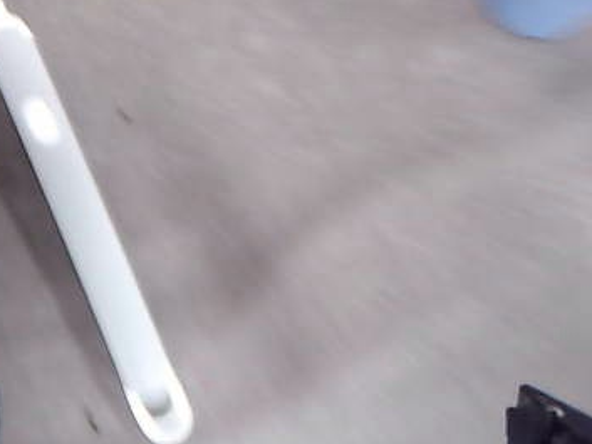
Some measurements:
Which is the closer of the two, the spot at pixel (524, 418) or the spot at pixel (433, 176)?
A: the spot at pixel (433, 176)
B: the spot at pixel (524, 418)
B
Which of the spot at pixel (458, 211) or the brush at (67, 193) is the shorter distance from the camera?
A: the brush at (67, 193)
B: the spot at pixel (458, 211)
A
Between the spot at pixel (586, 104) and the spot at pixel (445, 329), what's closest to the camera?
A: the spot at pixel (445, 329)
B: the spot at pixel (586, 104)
A
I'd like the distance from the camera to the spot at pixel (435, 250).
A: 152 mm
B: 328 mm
B
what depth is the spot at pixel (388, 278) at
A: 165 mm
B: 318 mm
B
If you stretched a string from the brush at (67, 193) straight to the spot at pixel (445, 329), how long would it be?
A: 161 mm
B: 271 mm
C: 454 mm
A
